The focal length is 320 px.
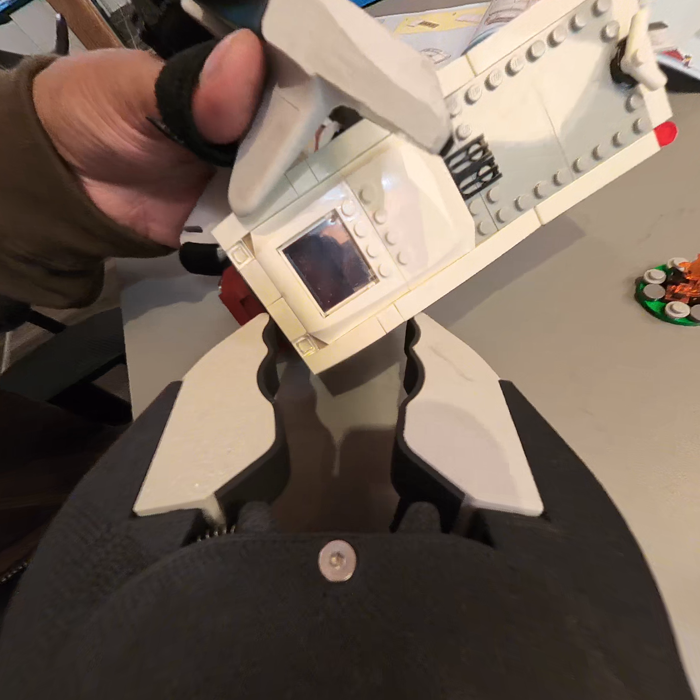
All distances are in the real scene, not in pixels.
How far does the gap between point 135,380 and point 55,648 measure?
213 millimetres

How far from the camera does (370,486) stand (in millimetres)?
155

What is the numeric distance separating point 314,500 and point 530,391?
0.11m

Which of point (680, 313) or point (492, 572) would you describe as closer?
point (492, 572)

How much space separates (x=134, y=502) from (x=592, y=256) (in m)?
0.21

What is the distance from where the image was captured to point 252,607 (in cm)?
4.6

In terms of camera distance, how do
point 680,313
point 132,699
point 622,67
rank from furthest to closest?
point 680,313 → point 622,67 → point 132,699

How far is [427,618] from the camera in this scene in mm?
46

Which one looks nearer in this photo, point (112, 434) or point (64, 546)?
point (64, 546)

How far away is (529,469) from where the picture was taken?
0.07m

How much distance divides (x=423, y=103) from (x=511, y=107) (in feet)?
0.19

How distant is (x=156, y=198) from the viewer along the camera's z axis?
0.515 feet

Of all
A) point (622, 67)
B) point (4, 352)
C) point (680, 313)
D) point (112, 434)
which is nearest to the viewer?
point (622, 67)

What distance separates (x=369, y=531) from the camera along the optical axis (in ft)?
0.48

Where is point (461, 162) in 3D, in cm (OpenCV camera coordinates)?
(3.6, -6.2, 10.5)

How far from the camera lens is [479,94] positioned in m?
0.10

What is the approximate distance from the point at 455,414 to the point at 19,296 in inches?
10.35

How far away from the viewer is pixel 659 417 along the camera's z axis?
0.13 m

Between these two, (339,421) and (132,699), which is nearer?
(132,699)

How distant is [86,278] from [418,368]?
227mm

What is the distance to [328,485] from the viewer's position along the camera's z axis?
16.1cm

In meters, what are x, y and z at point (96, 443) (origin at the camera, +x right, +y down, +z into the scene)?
(-0.239, 0.086, 0.303)

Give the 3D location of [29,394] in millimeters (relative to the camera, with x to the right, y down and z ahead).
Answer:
(-377, 51, 376)
